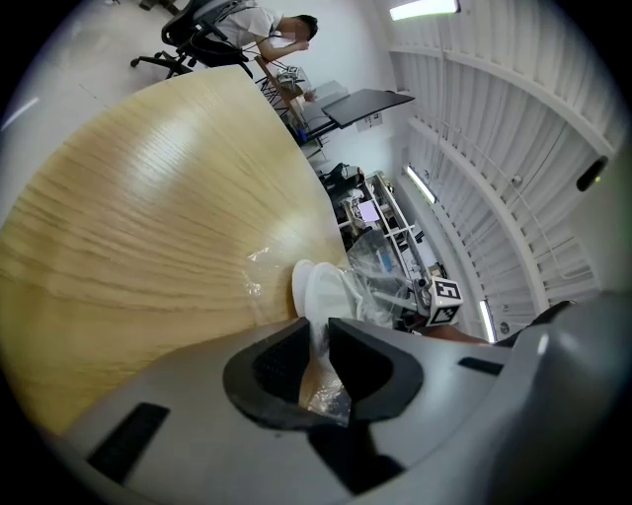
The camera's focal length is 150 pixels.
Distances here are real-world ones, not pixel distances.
Please estimate how far the spot at pixel (245,282) lies from the spot at pixel (424,272). Roughly is fine. Tell me briefly. Answer: Roughly 3.6m.
Can you tell how much farther the camera is from the spot at pixel (368,194) than from the spot at pixel (245,282)? Roughly is fine. Tell me briefly. Answer: By about 3.6m.
The spot at pixel (424,272) is how far from the camera? Roughly is fine. Tell me briefly. Answer: Close to 2.8m.
For this image, is the camera closer to the spot at pixel (407,194) or not, when compared with the spot at pixel (223,187)? Answer yes or no. Answer: No.
Can you tell me whether the spot at pixel (252,252) or the spot at pixel (408,204) is closer to the camera? Answer in a sentence. Answer: The spot at pixel (252,252) is the nearer one.
